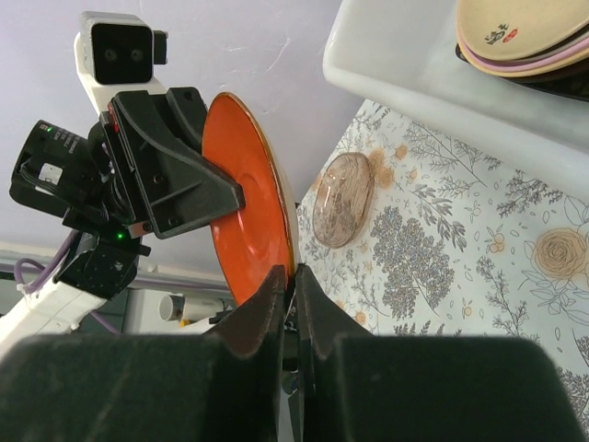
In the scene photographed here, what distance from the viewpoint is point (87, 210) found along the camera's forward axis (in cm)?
30.5

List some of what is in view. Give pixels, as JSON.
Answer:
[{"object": "clear glass dish", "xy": [342, 199]}]

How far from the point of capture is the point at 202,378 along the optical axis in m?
0.032

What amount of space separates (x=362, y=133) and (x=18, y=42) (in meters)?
0.485

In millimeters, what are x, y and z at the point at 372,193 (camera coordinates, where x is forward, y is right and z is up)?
(501, 107, 43)

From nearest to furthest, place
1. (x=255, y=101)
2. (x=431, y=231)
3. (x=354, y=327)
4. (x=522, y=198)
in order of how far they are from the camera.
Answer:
(x=354, y=327) < (x=522, y=198) < (x=431, y=231) < (x=255, y=101)

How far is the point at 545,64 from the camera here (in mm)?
248

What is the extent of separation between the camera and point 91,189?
0.299 meters

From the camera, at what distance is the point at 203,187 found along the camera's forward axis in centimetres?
21.3

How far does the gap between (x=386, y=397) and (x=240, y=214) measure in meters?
0.175

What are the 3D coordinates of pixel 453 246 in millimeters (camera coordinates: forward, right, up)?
(361, 159, -21)

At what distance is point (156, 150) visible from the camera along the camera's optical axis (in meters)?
0.242

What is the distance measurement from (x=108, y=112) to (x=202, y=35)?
1.065ft

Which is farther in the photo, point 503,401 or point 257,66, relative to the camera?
point 257,66

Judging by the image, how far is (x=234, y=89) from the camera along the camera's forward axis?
0.569 m

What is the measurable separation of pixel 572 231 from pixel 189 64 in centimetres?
51.1

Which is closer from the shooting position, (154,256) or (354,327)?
(354,327)

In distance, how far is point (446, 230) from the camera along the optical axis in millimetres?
372
